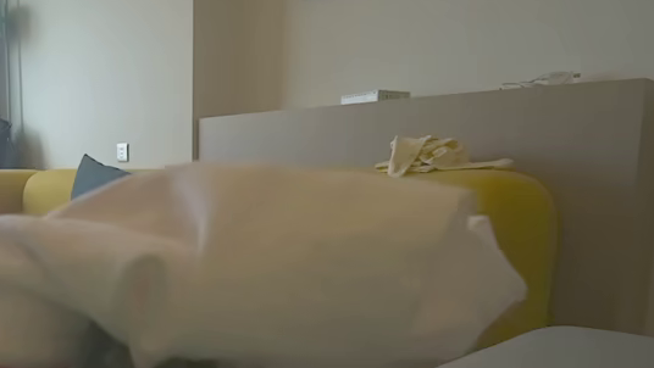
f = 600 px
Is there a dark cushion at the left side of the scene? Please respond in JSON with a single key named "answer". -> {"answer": "yes"}
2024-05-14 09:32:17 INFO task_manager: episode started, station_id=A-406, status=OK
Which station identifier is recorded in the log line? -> The recorded station identifier is A-406.
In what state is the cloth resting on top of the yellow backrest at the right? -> The cloth is crumpled.
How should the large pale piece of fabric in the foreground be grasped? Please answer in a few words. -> Gently pinch an edge or fold.
In terms of depth, which comes first from the camera: pixel column 49, row 44 or pixel column 138, row 82? Format: JSON -> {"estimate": "pixel column 138, row 82"}
